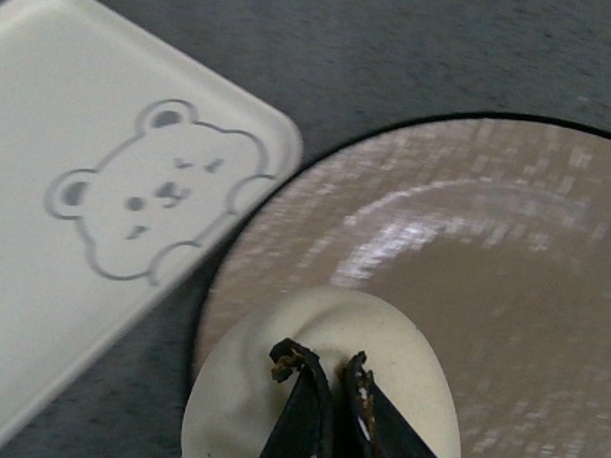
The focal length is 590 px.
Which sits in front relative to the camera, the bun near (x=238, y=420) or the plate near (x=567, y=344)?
bun
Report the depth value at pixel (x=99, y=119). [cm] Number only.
36.1
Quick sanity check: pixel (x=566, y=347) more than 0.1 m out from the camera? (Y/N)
Y
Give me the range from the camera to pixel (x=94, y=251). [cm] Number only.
30.3
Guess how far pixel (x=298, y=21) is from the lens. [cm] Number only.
39.7
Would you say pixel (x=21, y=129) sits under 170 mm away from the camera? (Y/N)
N
